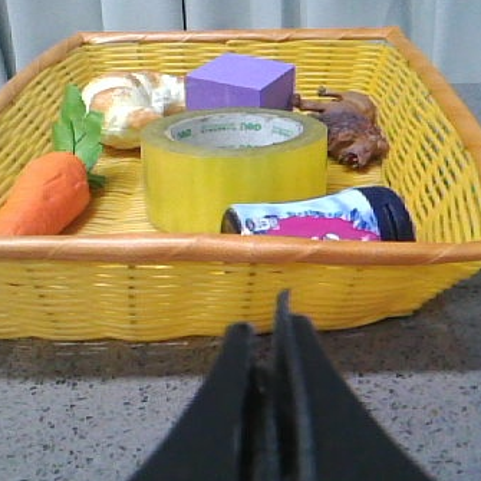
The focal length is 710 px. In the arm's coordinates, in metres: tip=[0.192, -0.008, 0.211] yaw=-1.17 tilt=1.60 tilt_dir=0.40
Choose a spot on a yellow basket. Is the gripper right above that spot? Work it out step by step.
Yellow basket: at (144, 273)
Going straight down, the gripper lands: below the picture
Gap right in the picture ≈ -0.051 m
Gap up in the picture ≈ 0.139 m
Picture right, in the arm's axes = (cos(yaw), sin(yaw)) = (cos(-1.17), sin(-1.17)) = (0.390, -0.921)
Picture up, in the arm's axes = (-sin(yaw), cos(yaw)) = (0.921, 0.390)
Move = gap right × picture right + gap up × picture up = -0.051 × (0.390, -0.921) + 0.139 × (0.921, 0.390) = (0.108, 0.101) m
Target = tip + move = (0.192, -0.008) + (0.108, 0.101) = (0.300, 0.093) m
Length of the move = √(0.108² + 0.101²) = 0.148 m
Lined up (within 0.02 m)? 0.148 ≥ 0.02, so no
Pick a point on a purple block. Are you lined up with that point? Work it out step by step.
Purple block: at (230, 79)
Going straight down, the gripper lands: below the picture
Gap right in the picture ≈ -0.028 m
Gap up in the picture ≈ 0.383 m
Picture right, in the arm's axes = (cos(yaw), sin(yaw)) = (cos(-1.17), sin(-1.17)) = (0.390, -0.921)
Picture up, in the arm's axes = (-sin(yaw), cos(yaw)) = (0.921, 0.390)
Move = gap right × picture right + gap up × picture up = -0.028 × (0.390, -0.921) + 0.383 × (0.921, 0.390) = (0.342, 0.175) m
Target = tip + move = (0.192, -0.008) + (0.342, 0.175) = (0.534, 0.167) m
Length of the move = √(0.342² + 0.175²) = 0.384 m
Lined up (within 0.02 m)? 0.384 ≥ 0.02, so no
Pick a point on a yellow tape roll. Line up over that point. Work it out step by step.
Yellow tape roll: at (208, 161)
Going straight down, the gripper lands: below the picture
Gap right in the picture ≈ -0.035 m
Gap up in the picture ≈ 0.254 m
Picture right, in the arm's axes = (cos(yaw), sin(yaw)) = (cos(-1.17), sin(-1.17)) = (0.390, -0.921)
Picture up, in the arm's axes = (-sin(yaw), cos(yaw)) = (0.921, 0.390)
Move = gap right × picture right + gap up × picture up = -0.035 × (0.390, -0.921) + 0.254 × (0.921, 0.390) = (0.220, 0.131) m
Target = tip + move = (0.192, -0.008) + (0.220, 0.131) = (0.412, 0.123) m
Length of the move = √(0.220² + 0.131²) = 0.256 m
Lined up already (within 0.02 m)? 0.256 ≥ 0.02, so no
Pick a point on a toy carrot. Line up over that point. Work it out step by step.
Toy carrot: at (49, 194)
Going straight down, the gripper lands: below the picture
Gap right in the picture ≈ -0.125 m
Gap up in the picture ≈ 0.265 m
Picture right, in the arm's axes = (cos(yaw), sin(yaw)) = (cos(-1.17), sin(-1.17)) = (0.390, -0.921)
Picture up, in the arm's axes = (-sin(yaw), cos(yaw)) = (0.921, 0.390)
Move = gap right × picture right + gap up × picture up = -0.125 × (0.390, -0.921) + 0.265 × (0.921, 0.390) = (0.195, 0.218) m
Target = tip + move = (0.192, -0.008) + (0.195, 0.218) = (0.387, 0.210) m
Length of the move = √(0.195² + 0.218²) = 0.292 m
Lined up already (within 0.02 m)? 0.292 ≥ 0.02, so no
